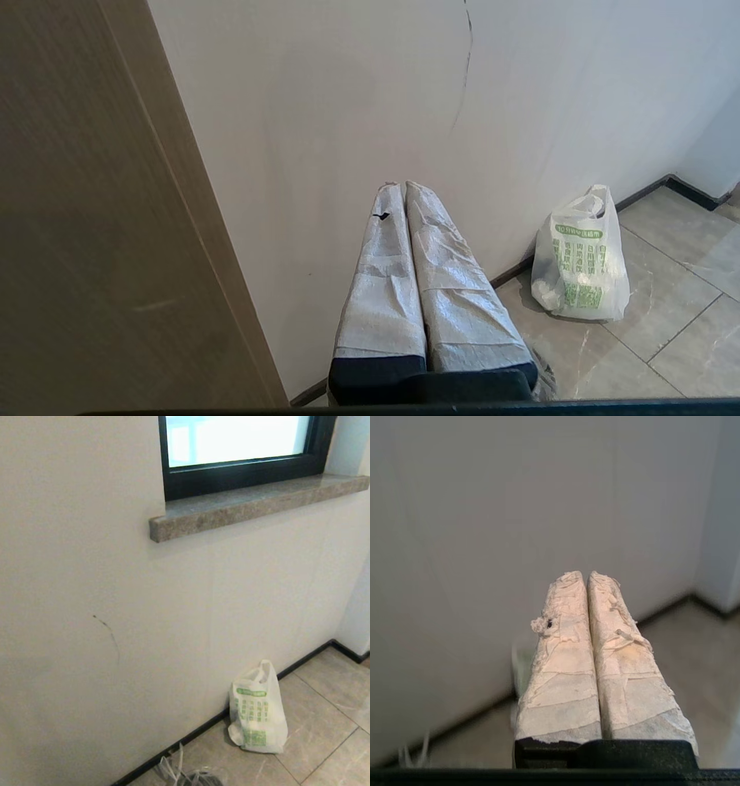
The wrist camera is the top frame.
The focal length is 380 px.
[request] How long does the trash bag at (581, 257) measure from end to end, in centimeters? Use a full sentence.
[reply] The longest measurement of the trash bag at (581, 257) is around 31.9 cm.
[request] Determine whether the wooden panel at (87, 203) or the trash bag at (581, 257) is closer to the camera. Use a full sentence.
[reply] Of the wooden panel at (87, 203) and the trash bag at (581, 257), the shallower in depth is the wooden panel.
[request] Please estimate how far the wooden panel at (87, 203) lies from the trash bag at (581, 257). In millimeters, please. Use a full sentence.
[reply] The 3D distance between the wooden panel at (87, 203) and the trash bag at (581, 257) comes to 1060 mm.
